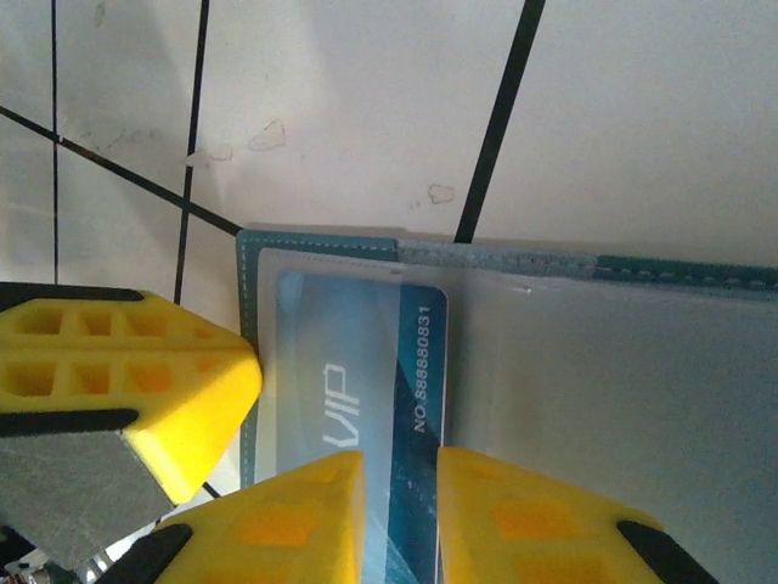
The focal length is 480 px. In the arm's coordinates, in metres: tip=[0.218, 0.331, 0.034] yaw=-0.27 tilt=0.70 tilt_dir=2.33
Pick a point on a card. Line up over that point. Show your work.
Card: at (365, 365)
Where the gripper would land: (435, 448)
Error right in the image: about -0.019 m
Error up in the image: about 0.017 m
Image right, in the arm's axes = (cos(yaw), sin(yaw)) = (cos(-0.27), sin(-0.27)) = (0.964, -0.267)
Image up, in the arm's axes = (-sin(yaw), cos(yaw)) = (0.267, 0.964)
Move = error right * image right + error up * image up = -0.019 * (0.964, -0.267) + 0.017 * (0.267, 0.964) = (-0.014, 0.021) m
Goal = tip + move = (0.218, 0.331) + (-0.014, 0.021) = (0.204, 0.352) m
Length of the move = sqrt((-0.014)^2 + 0.021^2) = 0.025 m
Lined up before the move (within 0.02 m)? 0.025 >= 0.02, so no
